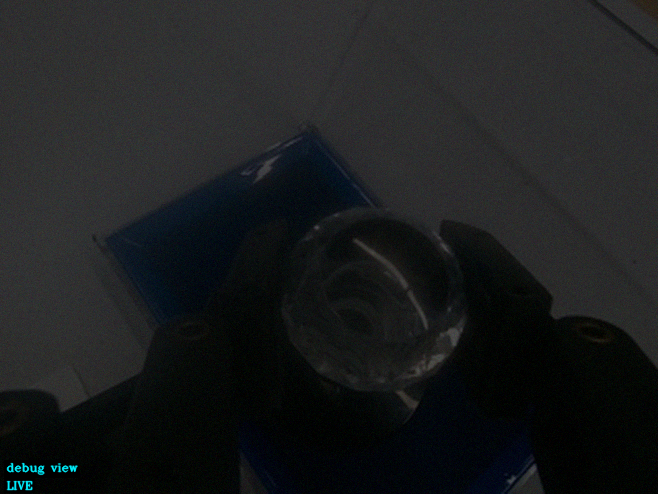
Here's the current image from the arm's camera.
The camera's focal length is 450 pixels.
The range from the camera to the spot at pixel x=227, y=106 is 7 inches.
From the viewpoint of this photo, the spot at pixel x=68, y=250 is 6 inches away.
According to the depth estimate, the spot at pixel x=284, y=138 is 7 inches from the camera.
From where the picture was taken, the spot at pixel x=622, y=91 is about 9 inches away.
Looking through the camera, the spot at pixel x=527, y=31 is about 9 inches away.
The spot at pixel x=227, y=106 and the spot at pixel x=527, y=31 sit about 7 inches from each other.
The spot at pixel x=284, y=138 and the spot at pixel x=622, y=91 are 7 inches apart.
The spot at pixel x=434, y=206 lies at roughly 7 inches from the camera.
